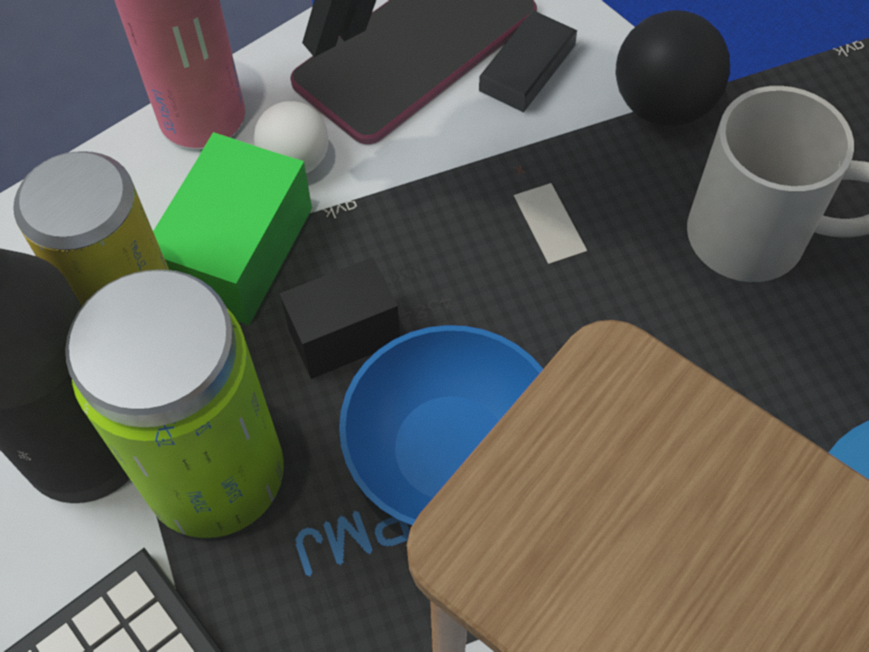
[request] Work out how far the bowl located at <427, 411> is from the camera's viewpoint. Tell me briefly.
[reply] I'd estimate 0.579 m.
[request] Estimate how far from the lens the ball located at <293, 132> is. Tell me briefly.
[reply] Approximately 0.624 m.
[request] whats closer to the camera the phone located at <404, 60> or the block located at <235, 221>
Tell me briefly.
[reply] the block
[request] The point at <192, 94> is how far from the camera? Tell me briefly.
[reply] 0.622 m.
